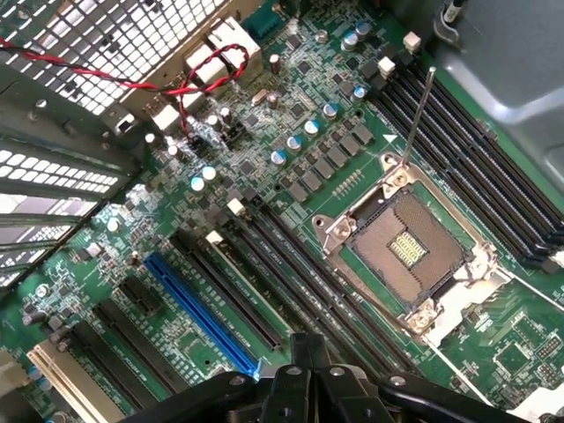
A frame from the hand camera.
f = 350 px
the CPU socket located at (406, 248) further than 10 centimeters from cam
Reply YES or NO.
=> YES
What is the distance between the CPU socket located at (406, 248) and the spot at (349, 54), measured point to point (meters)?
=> 0.123 meters
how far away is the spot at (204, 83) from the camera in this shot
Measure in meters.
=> 0.184 meters
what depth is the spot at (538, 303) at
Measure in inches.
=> 8.1 inches
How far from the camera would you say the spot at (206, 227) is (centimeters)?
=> 21.0 centimeters
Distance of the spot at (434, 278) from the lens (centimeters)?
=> 20.6 centimeters
